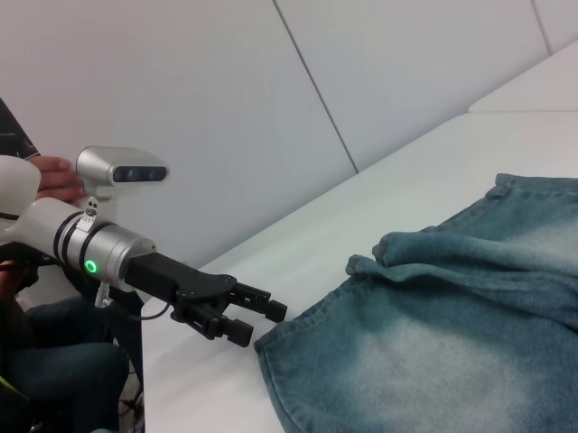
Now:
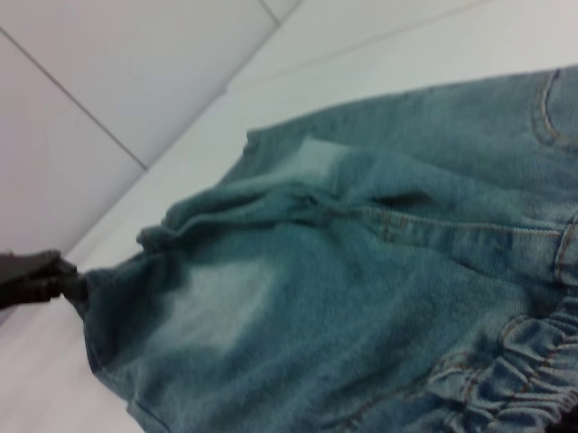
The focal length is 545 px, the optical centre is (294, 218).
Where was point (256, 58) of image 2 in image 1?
[513, 85]
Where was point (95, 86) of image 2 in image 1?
[337, 76]
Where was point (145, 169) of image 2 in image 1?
[357, 171]
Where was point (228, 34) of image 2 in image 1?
[489, 53]
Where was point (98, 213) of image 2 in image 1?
[298, 201]
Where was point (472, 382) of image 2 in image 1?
out of view
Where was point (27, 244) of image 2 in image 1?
[227, 212]
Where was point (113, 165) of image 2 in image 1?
[327, 159]
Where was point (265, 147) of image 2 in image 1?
[517, 199]
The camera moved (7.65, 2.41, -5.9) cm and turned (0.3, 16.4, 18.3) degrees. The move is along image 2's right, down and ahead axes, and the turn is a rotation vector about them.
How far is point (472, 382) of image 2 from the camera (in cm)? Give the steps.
Match in image 1: out of view, so can't triangulate
Estimated depth ≈ 23.5 cm
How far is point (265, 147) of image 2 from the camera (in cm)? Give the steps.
Match in image 1: (517, 199)
Lens distortion: small
Without the rotation = (517, 199) rotated by (-0.3, -16.4, -18.3) degrees = (337, 162)
Disparity in x = 337 - 265 = 72 px
Pixels from centre = 337 - 294 = 43 px
Depth = (focal length × move right - pixels from centre × move ahead) / disparity = (545 × 7.65 - 43 × (-5.9)) / 72 = (4169.25 - (-253.7)) / 72 = 4422.95 / 72 = 61.4 cm
